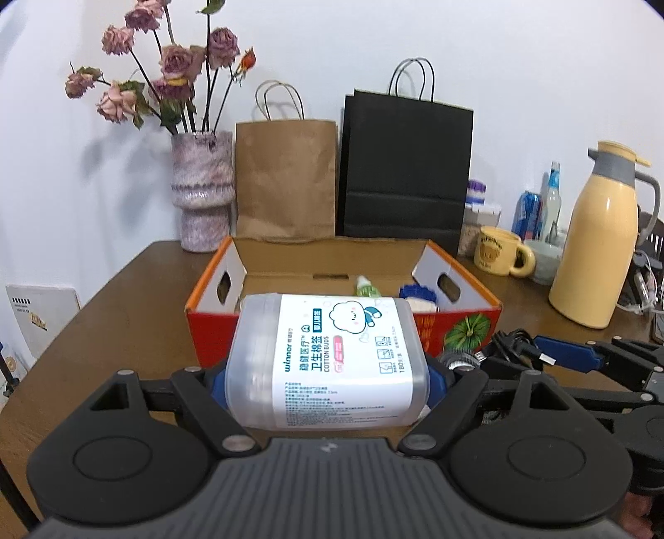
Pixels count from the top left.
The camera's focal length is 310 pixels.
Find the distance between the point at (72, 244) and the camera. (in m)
Roughly 0.643 m
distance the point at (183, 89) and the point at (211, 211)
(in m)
Roughly 0.245 m
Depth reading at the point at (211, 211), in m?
Roughly 0.561 m
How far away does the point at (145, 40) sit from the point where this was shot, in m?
Roughly 0.459 m
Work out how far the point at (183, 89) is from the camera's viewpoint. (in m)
Roughly 0.389 m
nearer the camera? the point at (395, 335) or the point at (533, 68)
The point at (395, 335)
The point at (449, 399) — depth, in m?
Roughly 0.077 m
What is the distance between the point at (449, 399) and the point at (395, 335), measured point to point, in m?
Roughly 0.051 m
